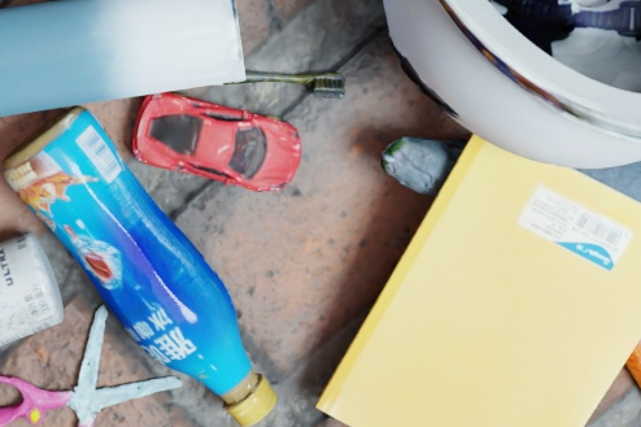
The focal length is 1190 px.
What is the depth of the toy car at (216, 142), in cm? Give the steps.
Edge pixels: (134, 122), (300, 162)
Real span ≈ 10.5 cm
Span in the image = √((300 − 134)² + (162 − 122)²) = 171 px
Distance = focal length × real span ÷ span in the image = 1190 × 10.5 ÷ 171 = 73.1 cm
